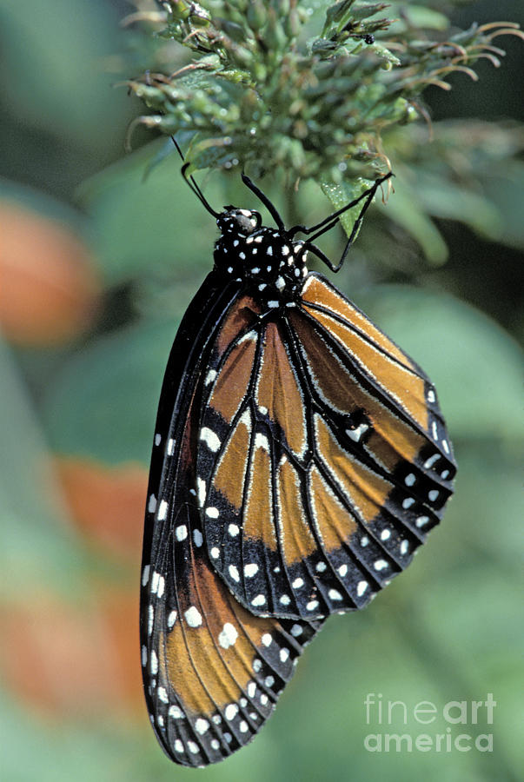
Input: Depth to the butterfly near (275, 482), please. Round it.
Output: roughly 11 cm
